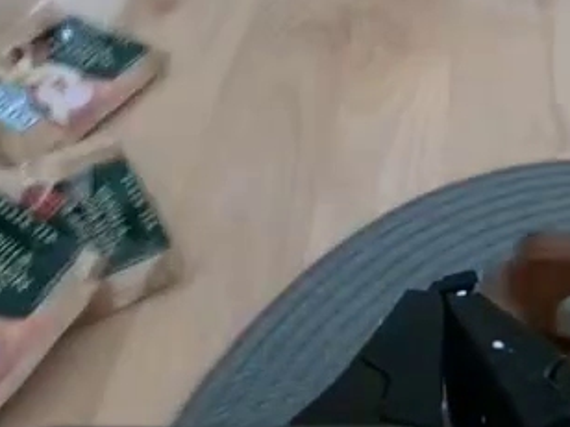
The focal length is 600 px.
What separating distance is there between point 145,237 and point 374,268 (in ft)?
0.245

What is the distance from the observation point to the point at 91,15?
28.0 cm

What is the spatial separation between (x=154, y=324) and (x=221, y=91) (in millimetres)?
105

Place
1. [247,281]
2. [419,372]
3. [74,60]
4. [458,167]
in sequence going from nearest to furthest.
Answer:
[419,372] → [247,281] → [458,167] → [74,60]

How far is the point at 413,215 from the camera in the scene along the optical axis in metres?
0.211

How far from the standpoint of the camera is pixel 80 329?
187 millimetres

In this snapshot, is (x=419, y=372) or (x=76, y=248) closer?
(x=419, y=372)

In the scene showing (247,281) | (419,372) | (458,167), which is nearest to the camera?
(419,372)

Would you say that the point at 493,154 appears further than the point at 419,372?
Yes

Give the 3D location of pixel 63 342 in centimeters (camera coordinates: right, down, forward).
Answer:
(-6.2, 3.7, 18.5)

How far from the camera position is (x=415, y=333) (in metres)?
0.081

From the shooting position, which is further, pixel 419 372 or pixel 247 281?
pixel 247 281

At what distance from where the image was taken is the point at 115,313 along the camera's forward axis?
191mm

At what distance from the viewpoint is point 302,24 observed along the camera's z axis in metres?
0.279

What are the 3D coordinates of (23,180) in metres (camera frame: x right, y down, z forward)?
(-0.087, -0.011, 0.218)

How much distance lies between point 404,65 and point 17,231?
0.165 metres

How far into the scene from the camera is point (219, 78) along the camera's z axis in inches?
10.06

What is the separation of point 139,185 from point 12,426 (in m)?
0.081

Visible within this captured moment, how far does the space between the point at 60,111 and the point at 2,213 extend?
57 mm

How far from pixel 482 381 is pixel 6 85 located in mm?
224

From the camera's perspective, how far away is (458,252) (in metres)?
0.201

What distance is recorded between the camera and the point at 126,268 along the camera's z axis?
0.195 m

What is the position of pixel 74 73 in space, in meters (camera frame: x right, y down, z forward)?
(-0.081, -0.055, 0.250)
